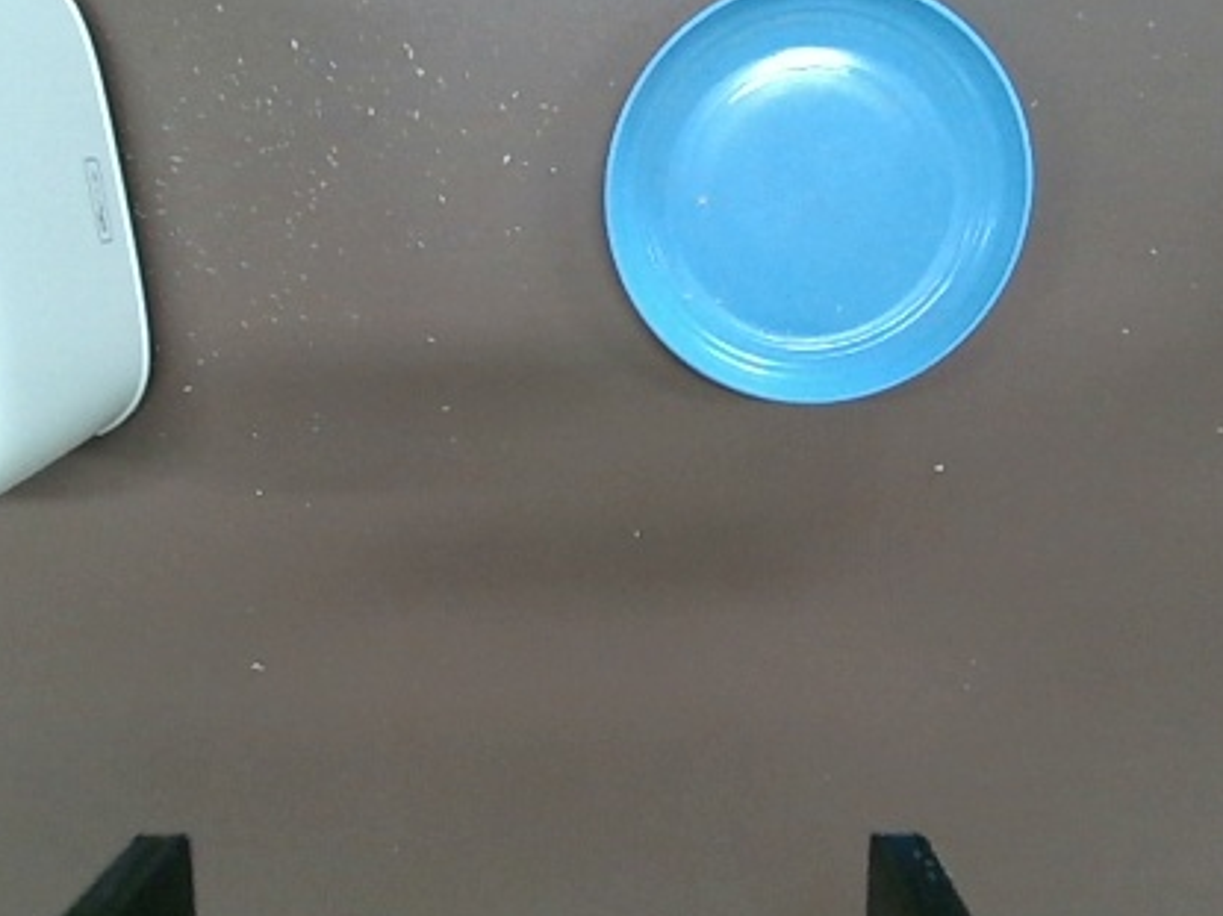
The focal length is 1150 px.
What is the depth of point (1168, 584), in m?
0.61
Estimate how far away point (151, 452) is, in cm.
58.7
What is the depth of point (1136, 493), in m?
0.60
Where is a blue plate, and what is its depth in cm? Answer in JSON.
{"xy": [817, 178], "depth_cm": 54.4}
